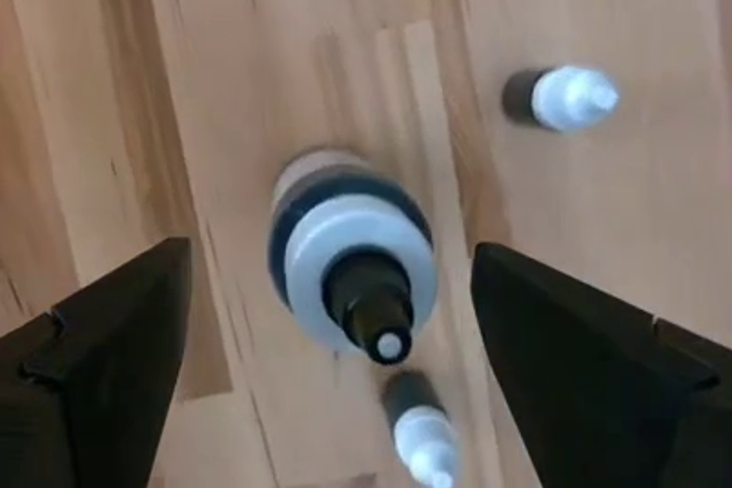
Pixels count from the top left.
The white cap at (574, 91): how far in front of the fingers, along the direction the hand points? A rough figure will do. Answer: 6 centimetres
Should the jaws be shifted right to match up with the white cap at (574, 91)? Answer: yep
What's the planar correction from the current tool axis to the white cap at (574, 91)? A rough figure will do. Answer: 7 centimetres right, 2 centimetres up
